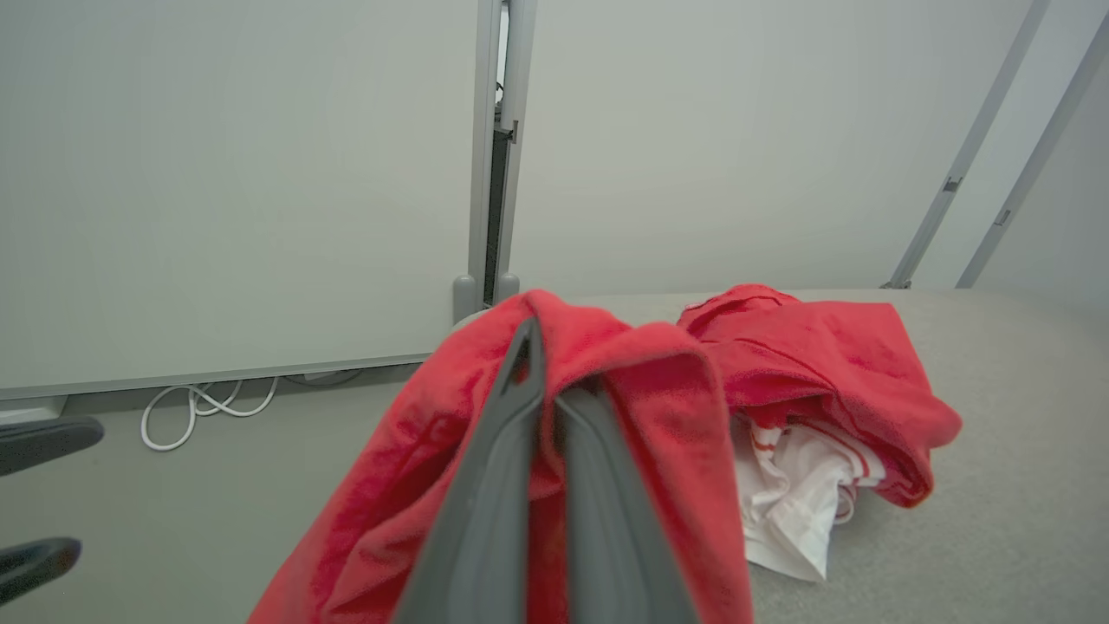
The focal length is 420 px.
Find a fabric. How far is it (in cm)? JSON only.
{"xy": [802, 466], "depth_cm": 21.7}
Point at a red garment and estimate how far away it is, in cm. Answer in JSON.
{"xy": [818, 365], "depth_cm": 19.5}
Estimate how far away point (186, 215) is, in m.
0.57
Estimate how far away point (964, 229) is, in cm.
100.8
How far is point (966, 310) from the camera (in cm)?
56.8
